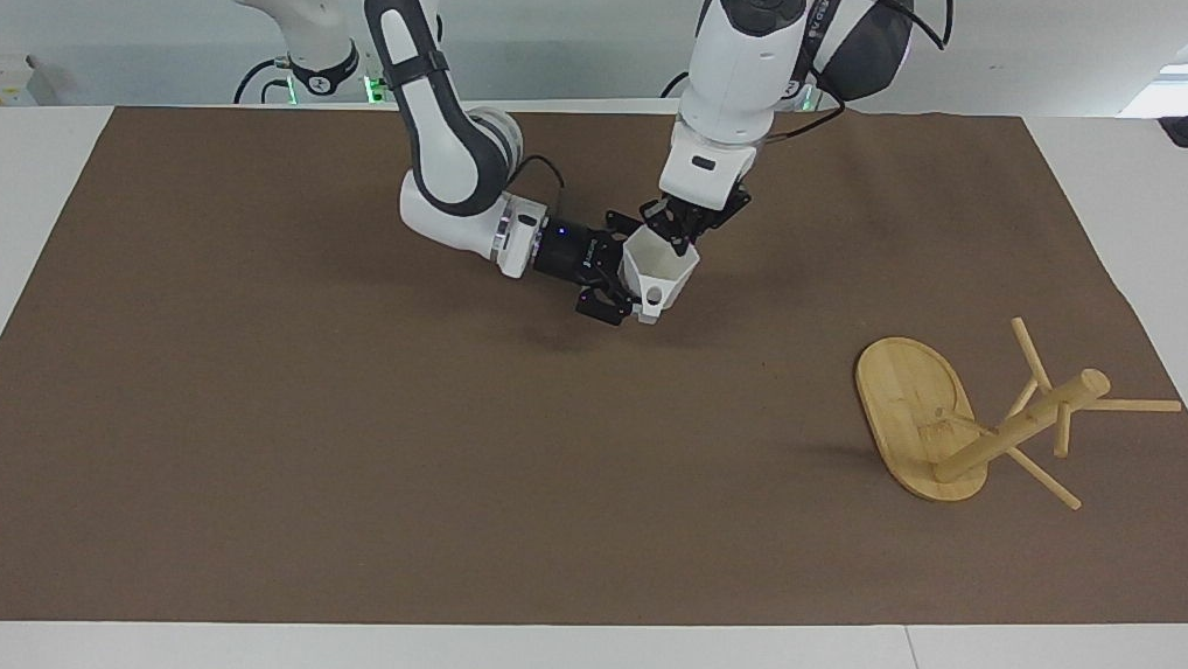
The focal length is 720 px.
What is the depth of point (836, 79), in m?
0.645
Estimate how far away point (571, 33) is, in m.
1.878
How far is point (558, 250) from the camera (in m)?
0.857
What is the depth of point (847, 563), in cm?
82.0
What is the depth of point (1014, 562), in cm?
82.7
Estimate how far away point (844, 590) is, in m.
0.804
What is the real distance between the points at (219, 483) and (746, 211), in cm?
82.8
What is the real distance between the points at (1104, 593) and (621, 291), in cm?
64.1
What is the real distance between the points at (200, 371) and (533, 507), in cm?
47.3
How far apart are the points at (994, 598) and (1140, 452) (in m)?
0.305
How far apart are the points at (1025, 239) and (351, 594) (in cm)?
107.4
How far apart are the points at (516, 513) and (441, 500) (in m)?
0.091
